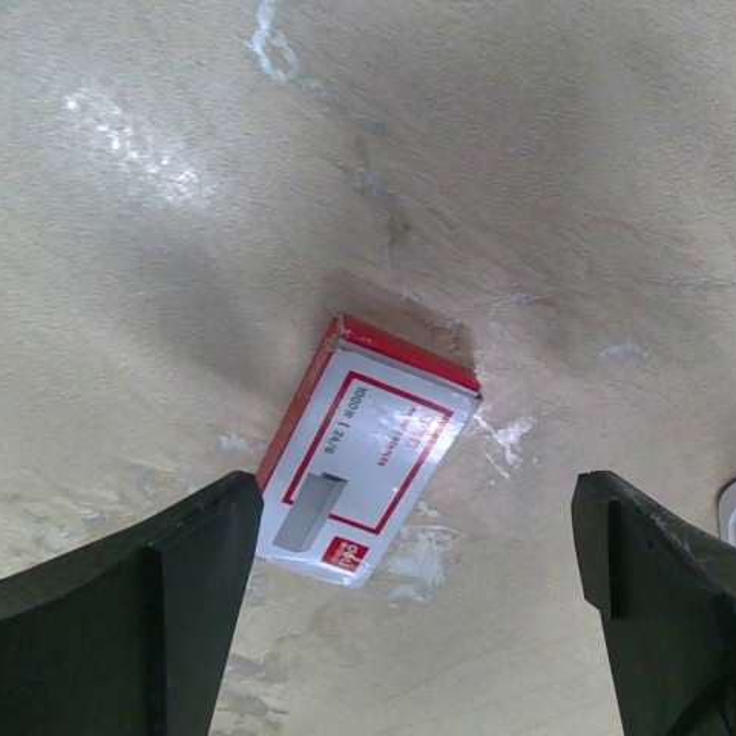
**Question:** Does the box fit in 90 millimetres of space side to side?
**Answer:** Yes.

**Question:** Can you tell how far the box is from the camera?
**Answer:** 154 millimetres.

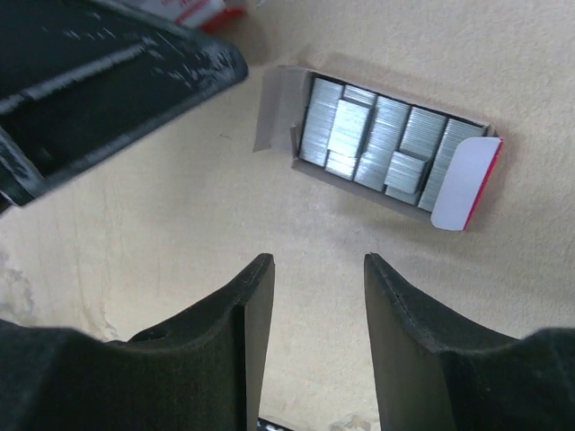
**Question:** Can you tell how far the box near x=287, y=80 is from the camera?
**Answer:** 155 millimetres.

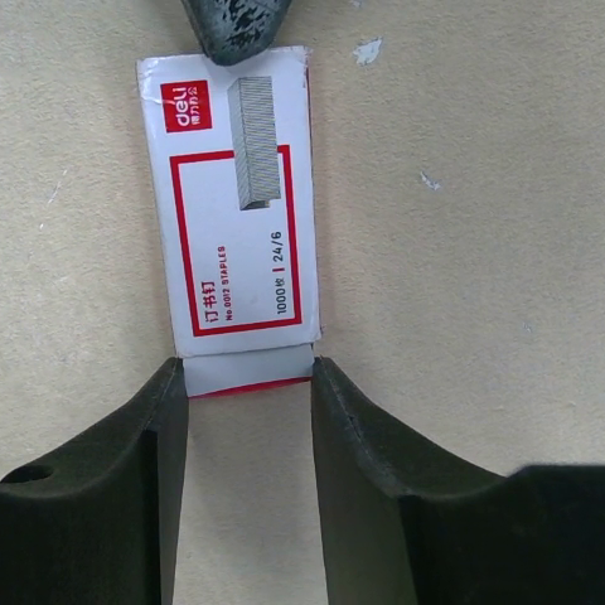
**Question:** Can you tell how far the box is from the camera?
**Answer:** 118 millimetres.

